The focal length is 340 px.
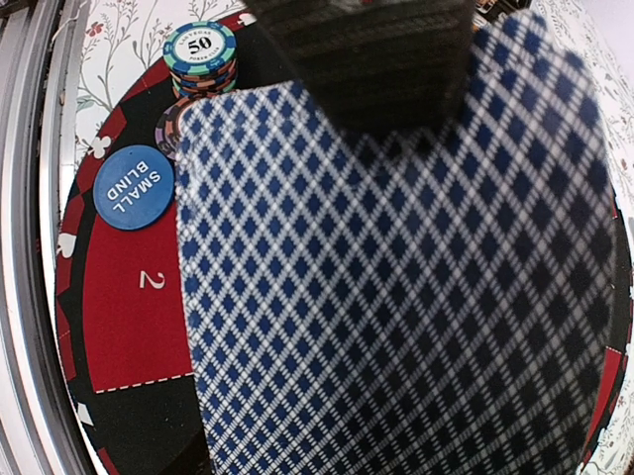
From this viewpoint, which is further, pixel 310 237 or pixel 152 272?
pixel 152 272

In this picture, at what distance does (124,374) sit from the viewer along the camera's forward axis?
5.72 inches

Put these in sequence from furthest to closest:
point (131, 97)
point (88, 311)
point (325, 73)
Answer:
point (131, 97) → point (88, 311) → point (325, 73)

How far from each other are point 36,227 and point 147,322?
0.352ft

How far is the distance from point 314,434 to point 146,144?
17.5cm

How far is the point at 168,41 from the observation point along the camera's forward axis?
0.15 metres

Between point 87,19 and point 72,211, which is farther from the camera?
point 87,19

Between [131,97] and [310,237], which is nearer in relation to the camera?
[310,237]

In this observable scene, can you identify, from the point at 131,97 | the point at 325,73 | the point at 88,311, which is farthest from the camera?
the point at 131,97

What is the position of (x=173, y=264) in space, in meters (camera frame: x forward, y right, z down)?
(0.162, -0.074, 0.015)

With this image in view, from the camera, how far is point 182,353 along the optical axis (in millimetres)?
155

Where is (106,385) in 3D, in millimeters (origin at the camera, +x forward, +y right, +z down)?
(141, -112, 79)

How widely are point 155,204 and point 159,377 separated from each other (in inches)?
3.55

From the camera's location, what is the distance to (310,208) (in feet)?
0.15

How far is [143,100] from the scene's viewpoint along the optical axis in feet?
0.57

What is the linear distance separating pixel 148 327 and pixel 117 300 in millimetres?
22

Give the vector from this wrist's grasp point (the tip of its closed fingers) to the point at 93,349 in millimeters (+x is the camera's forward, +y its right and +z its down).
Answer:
(50, -120, 8)

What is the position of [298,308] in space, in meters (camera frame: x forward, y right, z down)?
(0.049, -0.003, 0.011)

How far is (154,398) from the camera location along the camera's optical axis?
0.15 meters

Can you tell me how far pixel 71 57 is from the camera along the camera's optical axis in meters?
0.18

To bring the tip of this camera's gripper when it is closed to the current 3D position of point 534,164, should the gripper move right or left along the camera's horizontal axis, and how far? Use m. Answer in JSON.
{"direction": "right", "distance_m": 0.024}

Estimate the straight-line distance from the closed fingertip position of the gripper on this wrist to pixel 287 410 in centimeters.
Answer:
4.9

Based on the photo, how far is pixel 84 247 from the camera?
0.15 m

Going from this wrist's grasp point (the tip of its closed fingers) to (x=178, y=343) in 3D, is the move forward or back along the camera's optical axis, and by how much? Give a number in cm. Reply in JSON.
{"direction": "forward", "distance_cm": 6.2}

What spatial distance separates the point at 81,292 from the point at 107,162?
7.2cm

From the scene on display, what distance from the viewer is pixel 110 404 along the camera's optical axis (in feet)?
0.46

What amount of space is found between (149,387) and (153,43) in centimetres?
21.4
